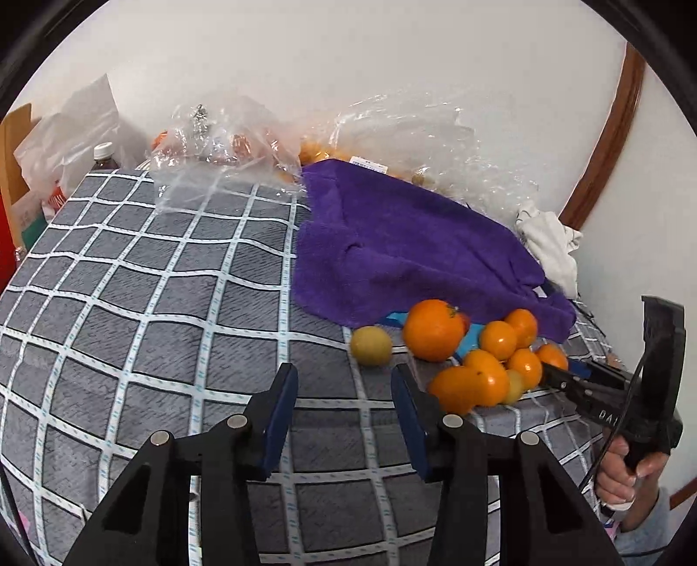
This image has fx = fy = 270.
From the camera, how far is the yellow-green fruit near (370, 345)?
About 14.8 cm
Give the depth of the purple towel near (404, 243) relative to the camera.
About 27.5 cm
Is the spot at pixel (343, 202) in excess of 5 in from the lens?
Yes
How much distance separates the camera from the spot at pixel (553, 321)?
About 24.8 cm
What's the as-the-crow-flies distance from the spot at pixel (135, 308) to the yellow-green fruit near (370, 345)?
About 14.2 cm
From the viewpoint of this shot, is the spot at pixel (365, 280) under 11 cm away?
No
